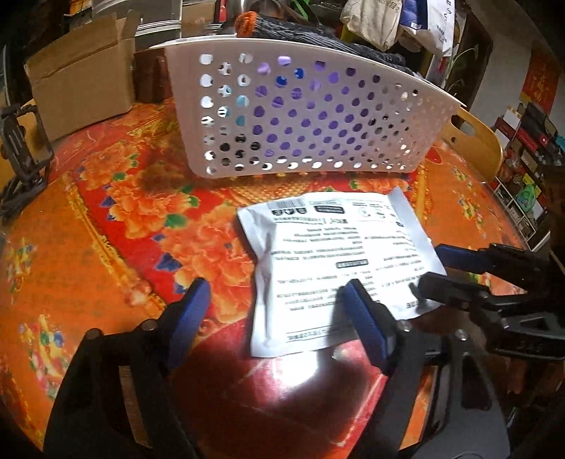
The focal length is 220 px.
> For this photo, is the round table at (106, 219) or the spot at pixel (225, 68) closer to the camera? Reply in plain English.
The spot at pixel (225, 68).
> Depth reading at the spot at pixel (352, 198) in centimeters? Reply in plain English.
Roughly 17.3 centimetres.
> Which of the two, the spot at pixel (286, 226) or the spot at pixel (390, 333), is further from the camera? Reply in plain English.
I think the spot at pixel (286, 226).
> What's farther from the viewpoint: the spot at pixel (211, 403) or the spot at pixel (210, 159)? Reply in plain English.
The farther one is the spot at pixel (210, 159).
> Say the depth of the spot at pixel (382, 328). Measure in centimeters. Reply in plain English.
Looks like 7.2 centimetres.
> Now find how far the round table at (106, 219) is from the spot at pixel (286, 226). Measure in centimeters. Reply in plain English.
approx 15.6 centimetres
> distance from the spot at pixel (210, 159) to the spot at pixel (382, 328) in centimeters? Reply in plain English.
About 15.8 centimetres apart.
